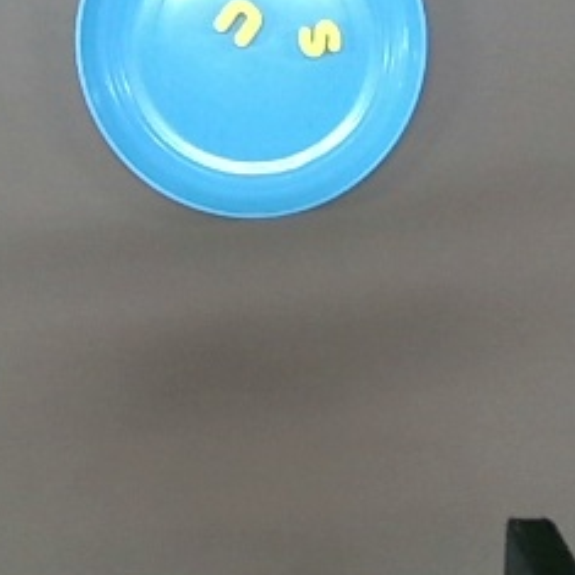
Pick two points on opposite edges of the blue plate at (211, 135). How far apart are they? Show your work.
Real size ≈ 19.7 cm
Edges: (77, 42), (426, 42)
Size in pixels = 426 − 77 = 349 px
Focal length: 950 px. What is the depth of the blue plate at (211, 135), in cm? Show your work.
Distance from the camera = focal length × real size ÷ size in pixels = 950 × 19.7 ÷ 349 = 53.6 cm
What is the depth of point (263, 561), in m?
0.62
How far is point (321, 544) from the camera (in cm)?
61.5
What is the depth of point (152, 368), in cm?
59.2
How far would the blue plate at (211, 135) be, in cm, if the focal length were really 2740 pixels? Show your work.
Distance from the camera = focal length × real size ÷ size in pixels = 2740 × 19.7 ÷ 349 = 154.7 cm
